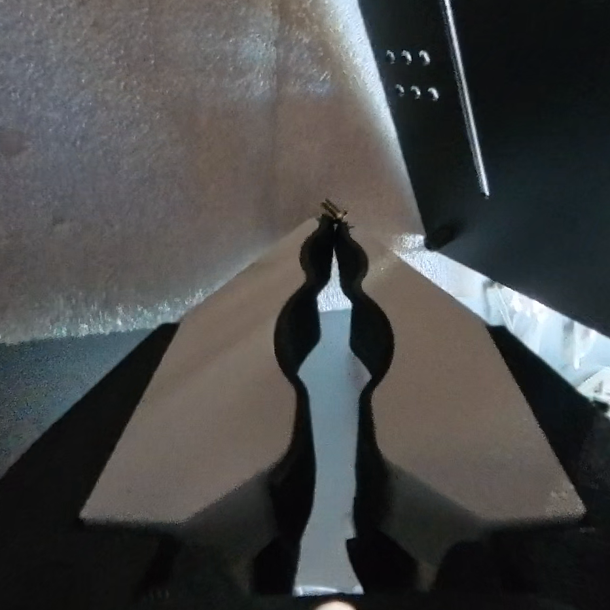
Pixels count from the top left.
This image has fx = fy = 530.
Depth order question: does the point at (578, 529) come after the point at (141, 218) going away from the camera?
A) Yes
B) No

B

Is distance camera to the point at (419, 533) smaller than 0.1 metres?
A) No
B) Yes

B

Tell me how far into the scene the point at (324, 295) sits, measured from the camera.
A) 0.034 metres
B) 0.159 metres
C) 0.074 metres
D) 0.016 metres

B

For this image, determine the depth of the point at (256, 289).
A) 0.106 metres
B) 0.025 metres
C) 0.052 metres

A

